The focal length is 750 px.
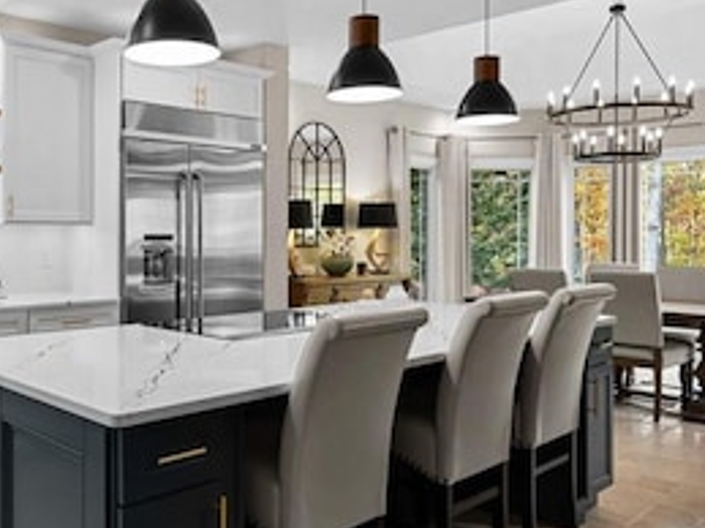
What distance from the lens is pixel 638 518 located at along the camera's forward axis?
3766 mm

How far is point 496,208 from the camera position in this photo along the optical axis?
9.01 metres

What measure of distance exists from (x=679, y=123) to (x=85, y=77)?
600cm

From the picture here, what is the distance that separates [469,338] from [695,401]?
381 centimetres

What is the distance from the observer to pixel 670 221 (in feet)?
27.4

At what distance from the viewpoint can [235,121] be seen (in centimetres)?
508

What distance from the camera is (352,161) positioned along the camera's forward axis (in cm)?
772

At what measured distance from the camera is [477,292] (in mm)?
7306

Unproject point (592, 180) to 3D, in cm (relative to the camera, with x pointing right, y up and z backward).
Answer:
(243, 90, -869)

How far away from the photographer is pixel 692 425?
560cm

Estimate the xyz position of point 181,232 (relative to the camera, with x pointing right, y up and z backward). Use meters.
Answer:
(-1.12, 0.20, -4.69)

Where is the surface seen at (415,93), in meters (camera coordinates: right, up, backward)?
(0.57, 1.77, -8.03)

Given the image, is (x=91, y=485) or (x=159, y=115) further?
(x=159, y=115)

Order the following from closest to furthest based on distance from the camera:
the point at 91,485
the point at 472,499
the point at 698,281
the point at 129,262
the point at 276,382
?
the point at 91,485, the point at 276,382, the point at 472,499, the point at 129,262, the point at 698,281

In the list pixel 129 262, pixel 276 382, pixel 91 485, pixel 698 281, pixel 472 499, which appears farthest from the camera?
pixel 698 281

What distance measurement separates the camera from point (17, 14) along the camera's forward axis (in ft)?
14.6

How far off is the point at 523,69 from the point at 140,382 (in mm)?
6764

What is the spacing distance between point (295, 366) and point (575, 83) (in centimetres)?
640

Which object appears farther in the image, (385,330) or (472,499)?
(472,499)

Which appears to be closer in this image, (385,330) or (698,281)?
(385,330)

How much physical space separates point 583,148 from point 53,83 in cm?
422

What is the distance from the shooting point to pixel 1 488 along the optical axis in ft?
6.34

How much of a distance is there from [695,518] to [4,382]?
3.21m
